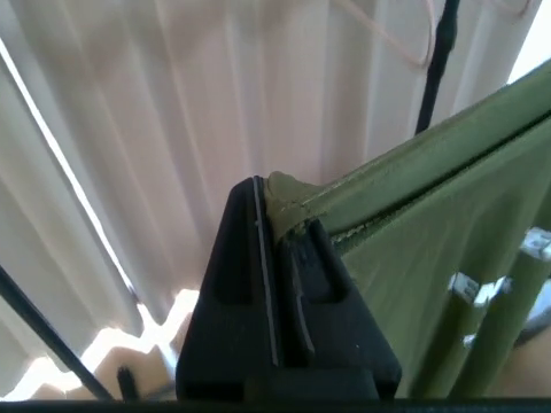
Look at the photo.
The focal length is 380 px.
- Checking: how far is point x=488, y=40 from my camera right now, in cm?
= 114.9
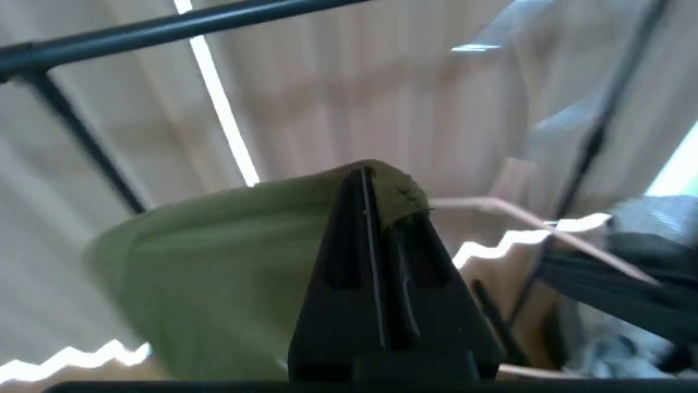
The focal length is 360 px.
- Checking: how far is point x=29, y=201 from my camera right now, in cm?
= 76.1
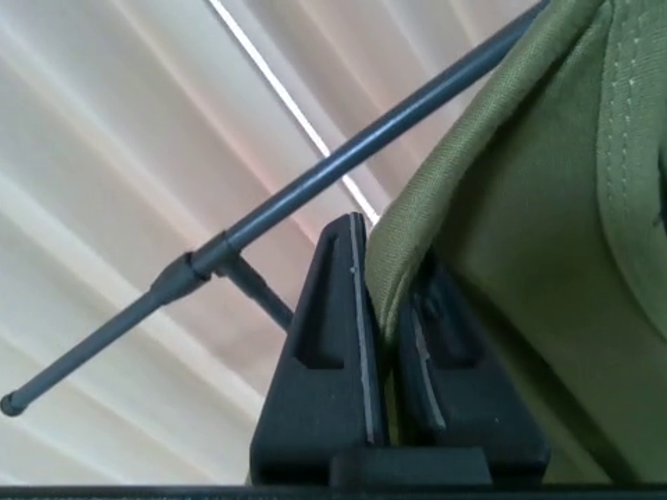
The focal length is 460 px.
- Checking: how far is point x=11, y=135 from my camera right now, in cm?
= 63.5
